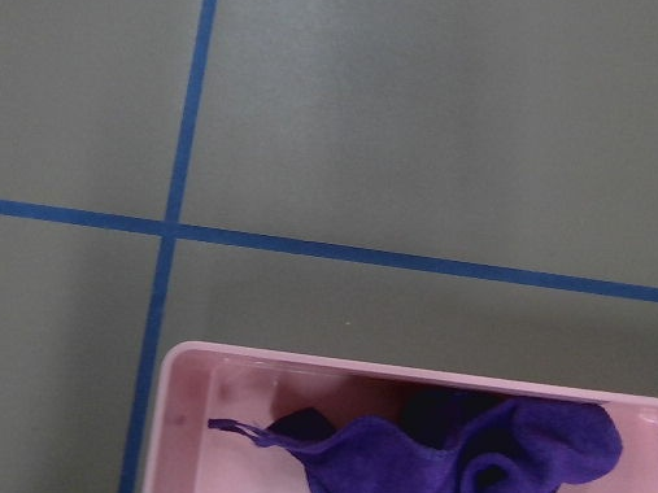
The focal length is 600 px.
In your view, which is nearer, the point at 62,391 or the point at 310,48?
the point at 62,391

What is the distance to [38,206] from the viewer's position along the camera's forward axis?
0.400 metres

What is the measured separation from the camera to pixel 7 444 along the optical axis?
375 millimetres

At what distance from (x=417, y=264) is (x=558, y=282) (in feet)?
0.322

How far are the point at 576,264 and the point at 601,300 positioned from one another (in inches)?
1.17

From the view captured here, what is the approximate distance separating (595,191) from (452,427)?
200 millimetres

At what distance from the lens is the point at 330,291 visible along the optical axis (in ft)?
1.316

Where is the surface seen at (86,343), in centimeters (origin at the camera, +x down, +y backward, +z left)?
(6.3, -38.7, 15.7)

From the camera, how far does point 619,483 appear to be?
387 mm

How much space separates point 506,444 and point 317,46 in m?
0.293

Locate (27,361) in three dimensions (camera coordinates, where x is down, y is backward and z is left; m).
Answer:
(0.074, -0.384, 0.193)

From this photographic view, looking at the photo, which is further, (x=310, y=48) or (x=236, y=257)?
(x=310, y=48)

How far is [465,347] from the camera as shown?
40.0 cm

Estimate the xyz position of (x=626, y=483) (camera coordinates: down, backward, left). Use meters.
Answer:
(0.155, -0.387, -0.195)

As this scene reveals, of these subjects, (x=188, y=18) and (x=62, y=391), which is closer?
(x=62, y=391)

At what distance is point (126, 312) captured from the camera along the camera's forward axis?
392 millimetres

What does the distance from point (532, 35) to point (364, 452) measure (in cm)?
31.6

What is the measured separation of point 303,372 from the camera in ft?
1.269

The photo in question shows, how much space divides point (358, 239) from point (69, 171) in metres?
0.200

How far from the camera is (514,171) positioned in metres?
0.422

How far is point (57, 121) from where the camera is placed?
1.347 feet
